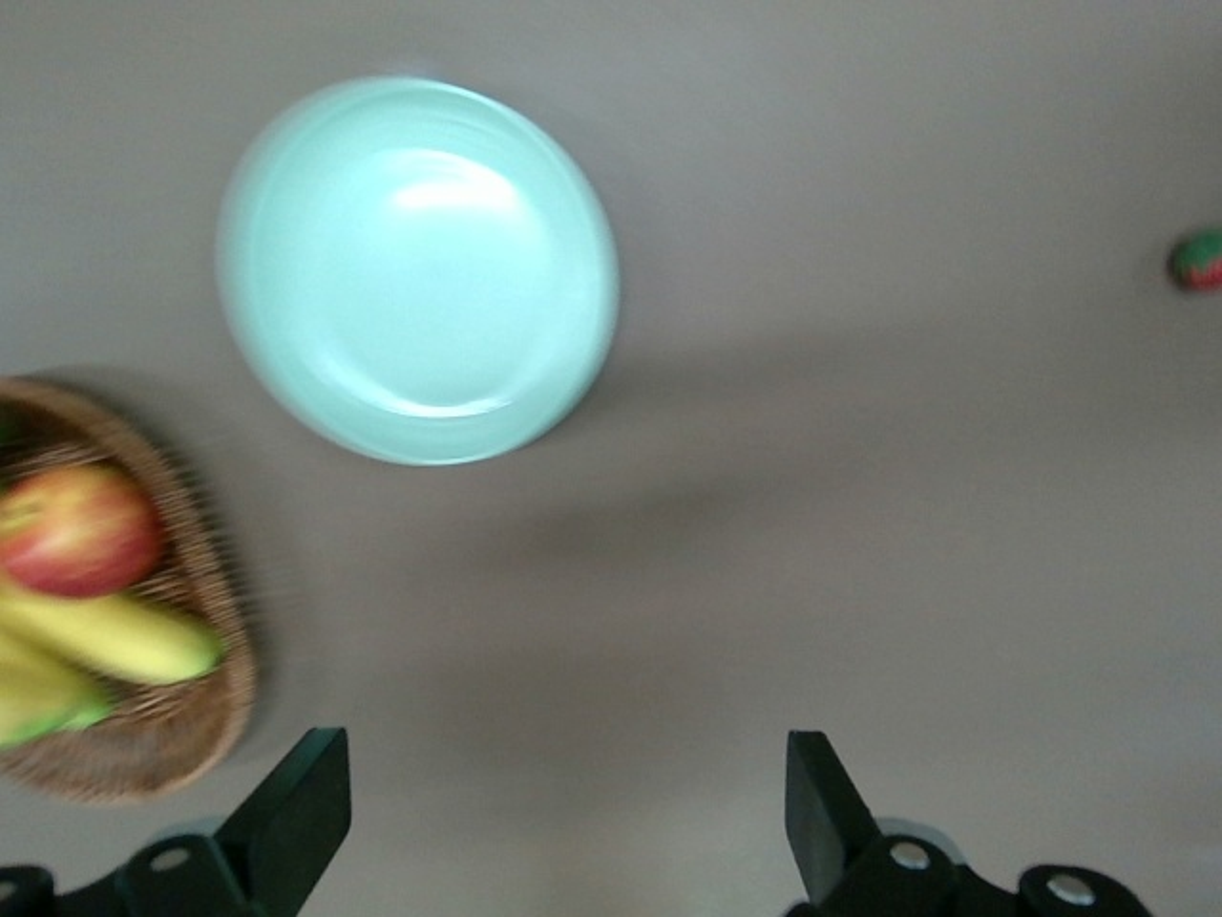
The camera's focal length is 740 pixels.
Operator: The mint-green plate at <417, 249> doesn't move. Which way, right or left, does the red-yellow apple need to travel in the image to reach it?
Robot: Right.
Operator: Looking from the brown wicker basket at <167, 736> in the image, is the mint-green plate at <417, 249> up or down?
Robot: Up.
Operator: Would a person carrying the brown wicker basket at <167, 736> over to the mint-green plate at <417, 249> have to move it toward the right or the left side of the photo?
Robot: Right.
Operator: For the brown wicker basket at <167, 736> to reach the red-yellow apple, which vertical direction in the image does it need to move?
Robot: Up.
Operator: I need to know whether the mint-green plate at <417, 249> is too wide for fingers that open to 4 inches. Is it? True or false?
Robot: True.
